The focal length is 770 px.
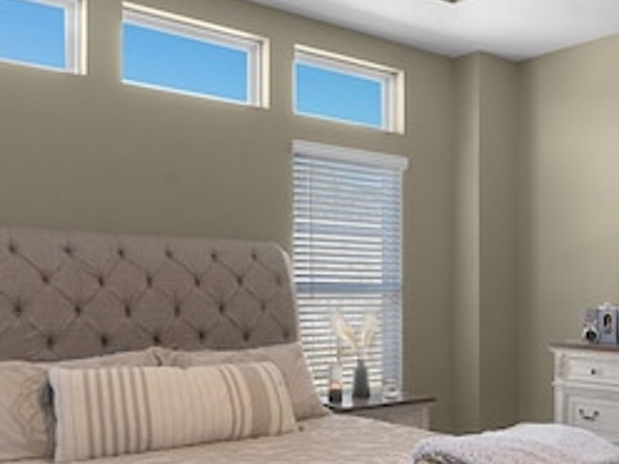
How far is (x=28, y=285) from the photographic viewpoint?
11.1 feet

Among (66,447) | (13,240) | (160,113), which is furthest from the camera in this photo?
(160,113)

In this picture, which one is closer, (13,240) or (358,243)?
(13,240)

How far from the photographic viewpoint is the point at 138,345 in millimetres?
3578

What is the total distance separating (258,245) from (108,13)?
1.35 meters

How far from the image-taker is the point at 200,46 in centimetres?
438

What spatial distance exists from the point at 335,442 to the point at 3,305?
1.50m

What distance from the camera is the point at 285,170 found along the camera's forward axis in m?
4.47

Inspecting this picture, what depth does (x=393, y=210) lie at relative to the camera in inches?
195

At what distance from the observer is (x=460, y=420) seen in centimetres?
500

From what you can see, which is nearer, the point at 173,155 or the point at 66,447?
the point at 66,447

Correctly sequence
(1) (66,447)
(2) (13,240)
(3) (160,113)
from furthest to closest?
(3) (160,113)
(2) (13,240)
(1) (66,447)

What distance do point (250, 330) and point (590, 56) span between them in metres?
2.84

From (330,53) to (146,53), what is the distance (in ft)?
3.76

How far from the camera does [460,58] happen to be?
532 cm

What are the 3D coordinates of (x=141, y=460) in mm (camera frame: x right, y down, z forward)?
(-564, 784, 2645)

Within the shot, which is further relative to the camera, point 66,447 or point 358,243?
point 358,243

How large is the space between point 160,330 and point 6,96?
4.12 feet

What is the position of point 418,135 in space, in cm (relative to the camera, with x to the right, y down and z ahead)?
(73, -63, 508)

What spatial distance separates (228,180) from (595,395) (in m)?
2.39

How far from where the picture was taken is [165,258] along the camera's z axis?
380cm

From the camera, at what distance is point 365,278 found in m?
4.80

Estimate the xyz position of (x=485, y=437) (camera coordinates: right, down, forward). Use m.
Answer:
(0.53, 0.61, 2.20)
